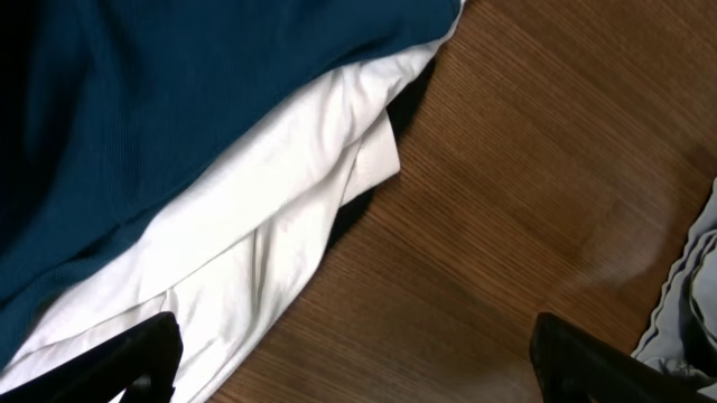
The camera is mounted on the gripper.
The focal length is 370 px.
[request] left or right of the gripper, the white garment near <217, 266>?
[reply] left
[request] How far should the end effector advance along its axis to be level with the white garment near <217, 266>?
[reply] ~6.4cm
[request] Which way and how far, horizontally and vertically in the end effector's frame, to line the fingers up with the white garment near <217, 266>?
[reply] left 6.3cm; down 2.6cm
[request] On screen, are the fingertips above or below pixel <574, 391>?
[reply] above
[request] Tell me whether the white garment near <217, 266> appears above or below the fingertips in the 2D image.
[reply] above
